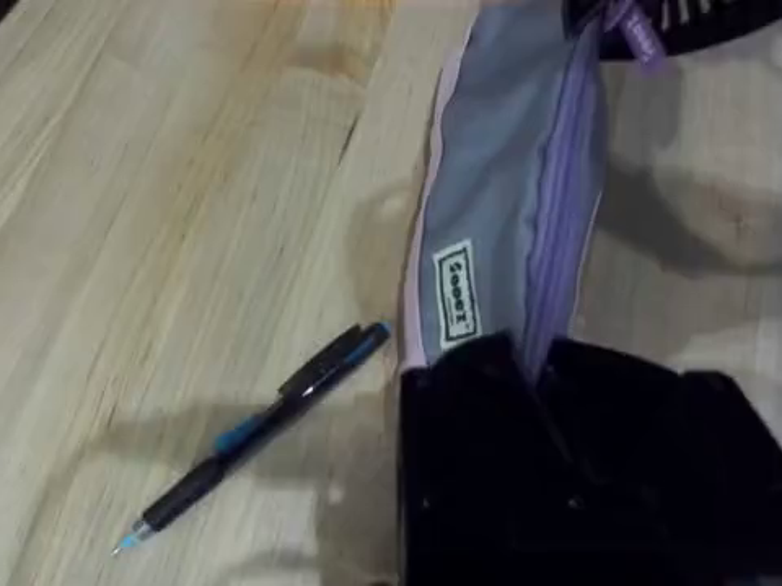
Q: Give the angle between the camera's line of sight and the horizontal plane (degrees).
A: 72
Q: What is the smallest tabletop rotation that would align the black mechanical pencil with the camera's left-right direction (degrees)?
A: 42
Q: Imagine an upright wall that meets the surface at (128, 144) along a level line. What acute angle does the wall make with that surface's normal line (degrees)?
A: 0
